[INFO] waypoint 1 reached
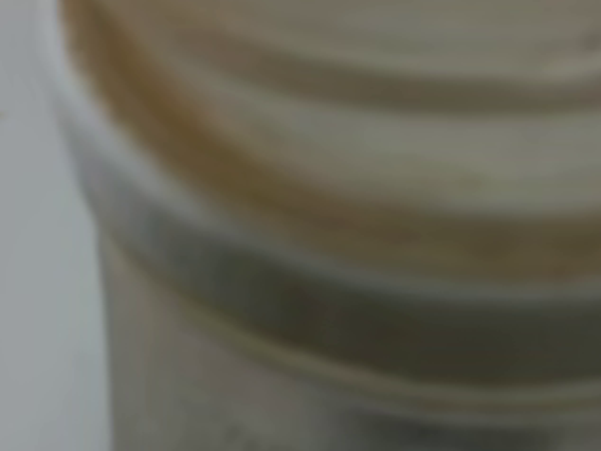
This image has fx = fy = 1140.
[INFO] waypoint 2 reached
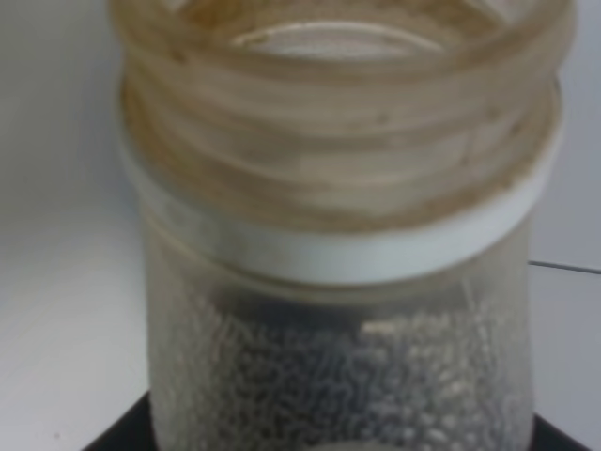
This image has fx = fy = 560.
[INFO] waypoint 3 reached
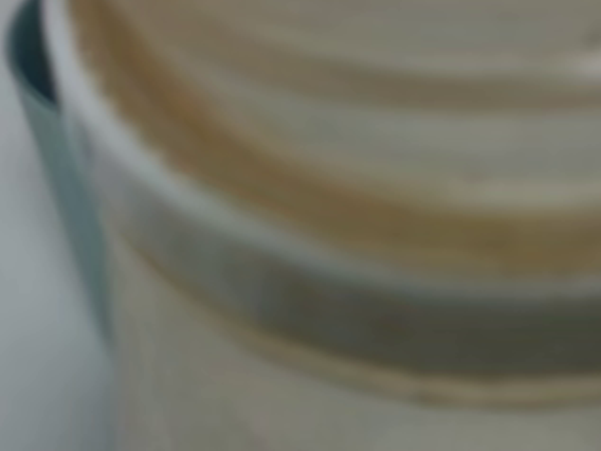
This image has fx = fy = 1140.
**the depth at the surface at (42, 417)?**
Roughly 0.29m

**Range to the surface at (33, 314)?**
Roughly 0.31m

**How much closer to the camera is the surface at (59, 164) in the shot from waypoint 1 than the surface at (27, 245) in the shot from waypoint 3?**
0.10m

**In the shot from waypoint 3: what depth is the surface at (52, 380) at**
Roughly 0.30m

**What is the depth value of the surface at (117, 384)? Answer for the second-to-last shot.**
Roughly 0.22m

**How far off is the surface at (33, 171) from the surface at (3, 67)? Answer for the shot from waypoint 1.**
Roughly 0.03m

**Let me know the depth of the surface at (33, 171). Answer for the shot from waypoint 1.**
Roughly 0.23m

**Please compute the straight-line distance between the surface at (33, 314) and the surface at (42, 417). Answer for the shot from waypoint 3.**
Roughly 0.04m

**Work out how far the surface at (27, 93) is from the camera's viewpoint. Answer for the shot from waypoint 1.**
Roughly 0.24m

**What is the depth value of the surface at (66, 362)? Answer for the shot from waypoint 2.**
Roughly 0.21m

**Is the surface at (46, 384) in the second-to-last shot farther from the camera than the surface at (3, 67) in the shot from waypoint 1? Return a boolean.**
False

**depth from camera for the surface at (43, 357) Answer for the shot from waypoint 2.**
Roughly 0.20m

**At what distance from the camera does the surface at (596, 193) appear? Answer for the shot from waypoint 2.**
Roughly 0.26m

